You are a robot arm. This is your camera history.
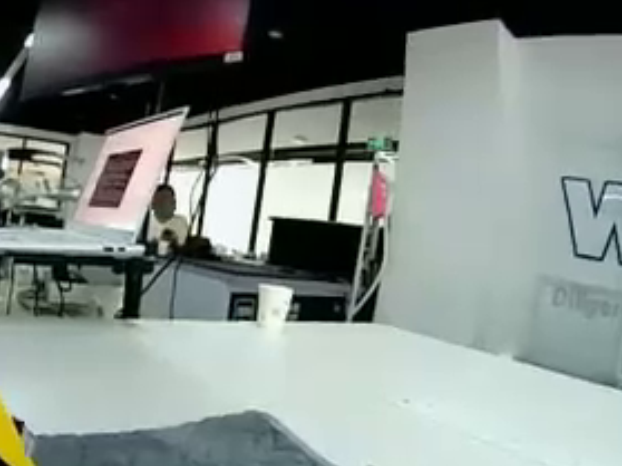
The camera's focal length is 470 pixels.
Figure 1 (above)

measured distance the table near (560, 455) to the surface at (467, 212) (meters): 2.40
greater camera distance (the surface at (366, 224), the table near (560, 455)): surface at (366, 224)
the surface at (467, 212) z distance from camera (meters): 2.70
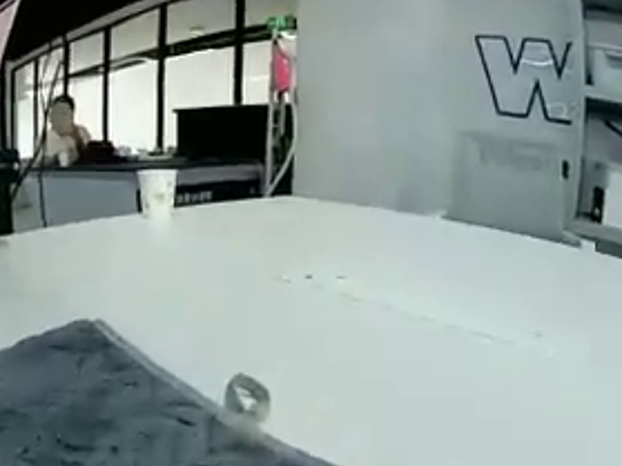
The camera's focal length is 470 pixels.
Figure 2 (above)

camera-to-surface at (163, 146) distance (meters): 4.55
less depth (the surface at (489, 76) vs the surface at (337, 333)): surface at (337, 333)
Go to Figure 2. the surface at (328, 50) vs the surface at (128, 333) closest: surface at (128, 333)
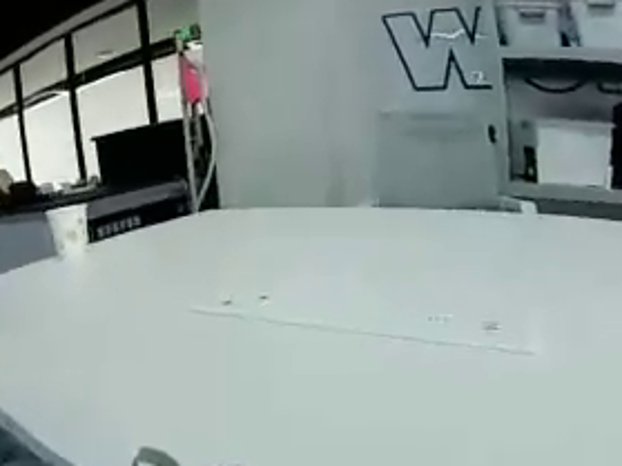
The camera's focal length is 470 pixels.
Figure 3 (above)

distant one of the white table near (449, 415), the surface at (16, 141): surface at (16, 141)
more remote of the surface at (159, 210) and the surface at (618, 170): surface at (159, 210)
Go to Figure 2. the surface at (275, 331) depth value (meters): 0.33
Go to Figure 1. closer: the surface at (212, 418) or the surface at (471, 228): surface at (212, 418)
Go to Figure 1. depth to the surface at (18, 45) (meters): 3.68
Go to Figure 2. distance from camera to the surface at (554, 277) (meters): 0.57
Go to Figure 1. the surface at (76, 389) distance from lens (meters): 0.39
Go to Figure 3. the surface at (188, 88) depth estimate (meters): 2.59
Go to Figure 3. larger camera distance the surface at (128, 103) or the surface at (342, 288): surface at (128, 103)
